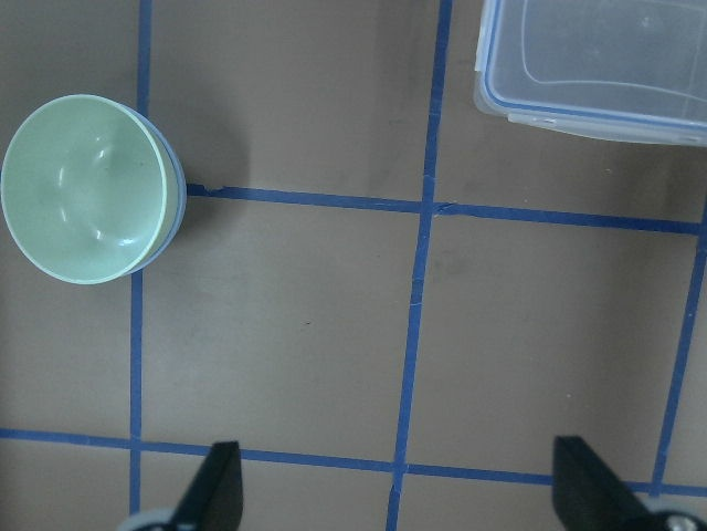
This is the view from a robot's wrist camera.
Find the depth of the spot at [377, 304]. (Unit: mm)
452 millimetres
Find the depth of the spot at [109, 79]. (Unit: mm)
431 millimetres
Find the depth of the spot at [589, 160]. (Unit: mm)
427 millimetres
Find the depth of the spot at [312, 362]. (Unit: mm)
462 millimetres
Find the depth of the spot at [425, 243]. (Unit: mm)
442 millimetres
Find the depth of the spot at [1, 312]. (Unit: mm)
465 millimetres
